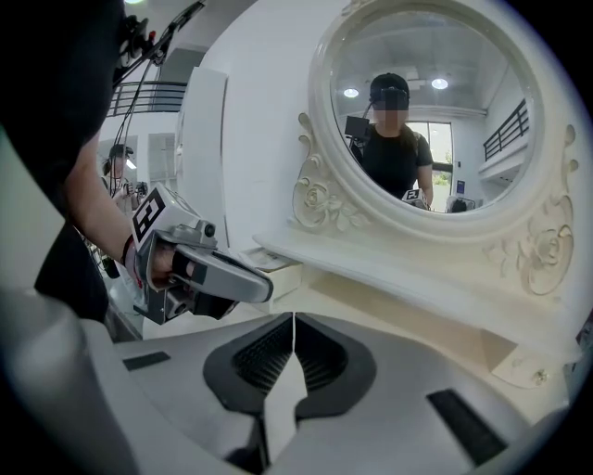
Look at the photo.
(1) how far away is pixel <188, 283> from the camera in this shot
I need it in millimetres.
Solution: About 113 millimetres from the camera.
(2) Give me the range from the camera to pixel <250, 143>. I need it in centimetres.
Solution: I'd say 54.9 centimetres.
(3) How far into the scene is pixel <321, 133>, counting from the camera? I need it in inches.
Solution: 10.7 inches or so.
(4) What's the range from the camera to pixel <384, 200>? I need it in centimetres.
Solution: I'd estimate 22.7 centimetres.
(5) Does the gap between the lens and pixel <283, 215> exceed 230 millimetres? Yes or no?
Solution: Yes
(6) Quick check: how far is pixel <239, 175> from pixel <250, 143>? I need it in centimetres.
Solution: Just about 18.3 centimetres.
